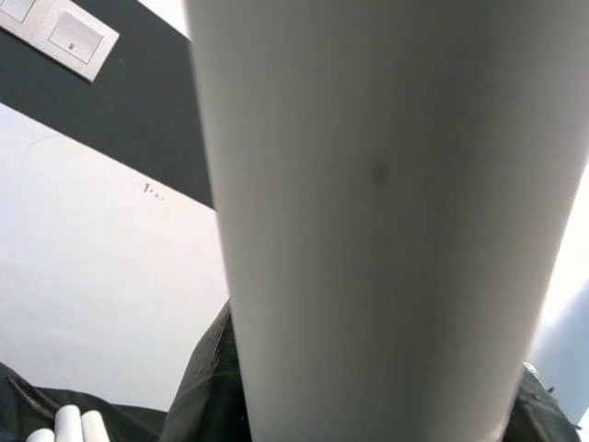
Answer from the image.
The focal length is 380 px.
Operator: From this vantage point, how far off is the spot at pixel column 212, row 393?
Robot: About 6.3cm.
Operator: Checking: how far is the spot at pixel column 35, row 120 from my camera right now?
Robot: Roughly 48.4cm.
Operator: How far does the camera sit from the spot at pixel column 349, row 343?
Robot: 5.7cm, roughly.
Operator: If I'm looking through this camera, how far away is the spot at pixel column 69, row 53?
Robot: It's roughly 48.8cm from the lens.
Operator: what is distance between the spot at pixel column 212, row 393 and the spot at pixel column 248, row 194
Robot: Close to 3.5cm.
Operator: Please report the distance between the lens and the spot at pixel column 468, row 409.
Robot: That's 6.2cm.
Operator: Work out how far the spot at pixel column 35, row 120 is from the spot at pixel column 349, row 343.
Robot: Best guess: 57.5cm.
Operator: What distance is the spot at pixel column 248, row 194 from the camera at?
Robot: Roughly 5.6cm.
